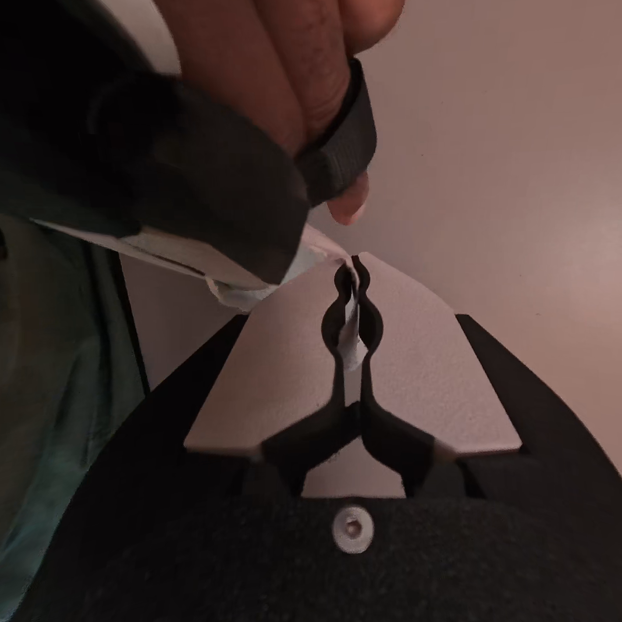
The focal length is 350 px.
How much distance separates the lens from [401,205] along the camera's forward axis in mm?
200

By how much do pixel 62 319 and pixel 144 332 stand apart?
0.053 meters

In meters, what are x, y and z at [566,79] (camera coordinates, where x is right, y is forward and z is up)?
(0.136, 0.161, 0.123)

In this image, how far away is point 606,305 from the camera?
0.179m

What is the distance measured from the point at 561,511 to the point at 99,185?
7.8 centimetres

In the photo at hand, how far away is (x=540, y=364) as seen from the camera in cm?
19.6

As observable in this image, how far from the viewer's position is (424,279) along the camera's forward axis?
0.205 m

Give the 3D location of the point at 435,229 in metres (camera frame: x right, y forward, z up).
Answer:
(0.075, 0.197, 0.049)

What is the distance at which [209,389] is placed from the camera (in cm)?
7.9

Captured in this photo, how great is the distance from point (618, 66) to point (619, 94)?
0.045ft

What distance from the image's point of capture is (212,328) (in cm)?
25.3

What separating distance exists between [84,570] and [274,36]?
8.5cm

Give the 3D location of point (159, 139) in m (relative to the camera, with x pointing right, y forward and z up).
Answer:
(-0.016, 0.038, 0.019)

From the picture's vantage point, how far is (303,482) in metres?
0.256

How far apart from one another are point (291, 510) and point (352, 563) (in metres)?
0.011

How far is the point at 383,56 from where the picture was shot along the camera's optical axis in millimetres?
185

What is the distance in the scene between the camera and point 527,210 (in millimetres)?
180

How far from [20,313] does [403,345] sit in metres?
0.218
